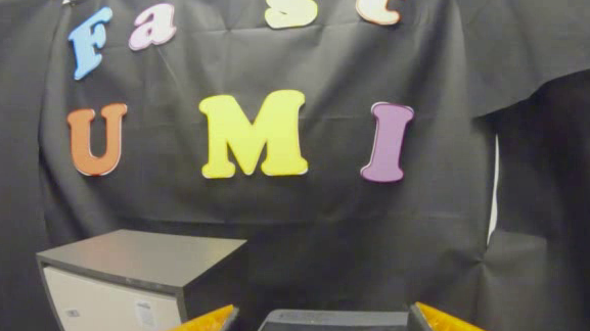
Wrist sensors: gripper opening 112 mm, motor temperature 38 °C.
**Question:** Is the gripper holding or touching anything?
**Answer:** The gripper doesn't appear to be holding anything, though only the tips of its fingers are in view.

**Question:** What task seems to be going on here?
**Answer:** No clear task can be seen; the camera is just facing a black backdrop with colourful letters and a cabinet.

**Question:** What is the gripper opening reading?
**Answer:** The gripper opening reads 112 mm.

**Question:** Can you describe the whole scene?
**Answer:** A black cloth backdrop hangs across the view with colourful letters on it, including a blue F, a pink a, an orange U, a yellow M and a purple I. At the lower left is a cabinet with a grey top and a white front. Two orange-yellow gripper fingers and a dark object between them show at the bottom edge.

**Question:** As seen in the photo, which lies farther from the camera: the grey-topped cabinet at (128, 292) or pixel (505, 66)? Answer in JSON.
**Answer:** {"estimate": "pixel (505, 66)"}

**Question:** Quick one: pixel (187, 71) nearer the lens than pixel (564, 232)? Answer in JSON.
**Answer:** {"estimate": false}

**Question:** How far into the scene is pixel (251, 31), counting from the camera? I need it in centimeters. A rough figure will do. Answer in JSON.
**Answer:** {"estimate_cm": 107}

